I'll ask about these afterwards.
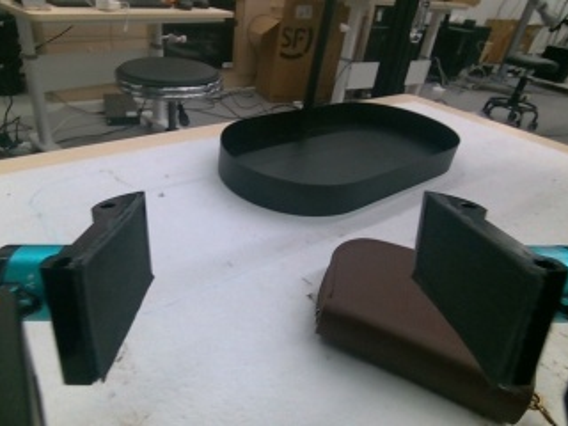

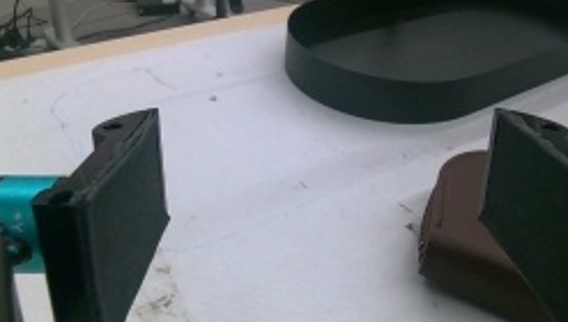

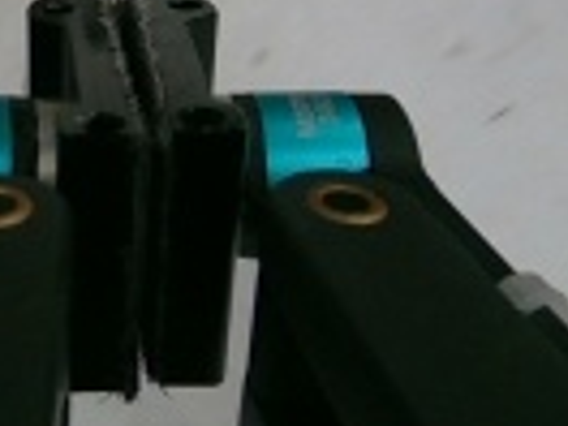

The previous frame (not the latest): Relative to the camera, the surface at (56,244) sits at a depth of 7.2 cm.
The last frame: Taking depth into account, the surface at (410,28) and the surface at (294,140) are 10.4 cm apart.
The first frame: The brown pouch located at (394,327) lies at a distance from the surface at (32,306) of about 16.6 cm.
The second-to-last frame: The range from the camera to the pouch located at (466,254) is 19.3 cm.
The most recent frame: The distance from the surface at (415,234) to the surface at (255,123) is 2.3 cm.
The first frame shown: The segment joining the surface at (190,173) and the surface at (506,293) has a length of 31.4 cm.
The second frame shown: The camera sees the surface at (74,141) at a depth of 28.6 cm.
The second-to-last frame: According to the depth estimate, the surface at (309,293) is 20.8 cm from the camera.
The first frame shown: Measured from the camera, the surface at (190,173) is 35.8 cm away.
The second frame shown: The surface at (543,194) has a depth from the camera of 9.0 cm.
